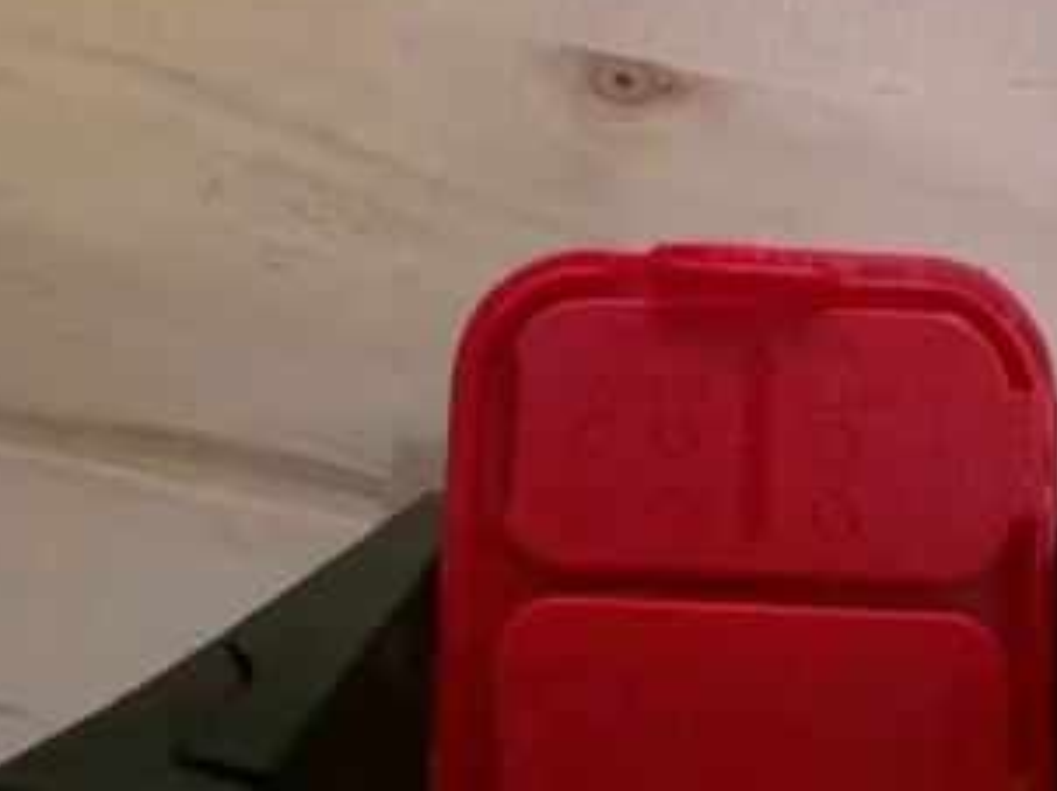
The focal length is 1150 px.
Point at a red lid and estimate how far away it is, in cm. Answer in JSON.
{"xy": [750, 694], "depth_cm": 8.4}
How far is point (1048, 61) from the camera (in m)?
0.178
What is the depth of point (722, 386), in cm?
8.8
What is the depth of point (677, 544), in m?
0.087
